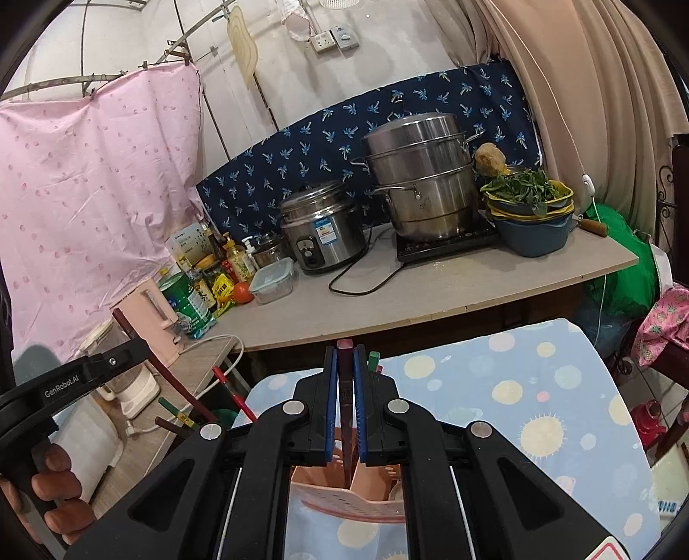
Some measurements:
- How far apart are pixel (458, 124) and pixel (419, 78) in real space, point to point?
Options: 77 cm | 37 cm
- 37 cm
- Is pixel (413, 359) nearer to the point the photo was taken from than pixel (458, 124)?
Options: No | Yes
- Yes
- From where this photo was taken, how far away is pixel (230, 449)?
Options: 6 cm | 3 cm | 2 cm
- 6 cm
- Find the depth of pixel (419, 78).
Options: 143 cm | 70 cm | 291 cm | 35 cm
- 70 cm
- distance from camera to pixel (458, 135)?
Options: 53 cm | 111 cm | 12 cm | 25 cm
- 53 cm
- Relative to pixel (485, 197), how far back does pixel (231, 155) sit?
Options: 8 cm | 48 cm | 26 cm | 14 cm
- 48 cm
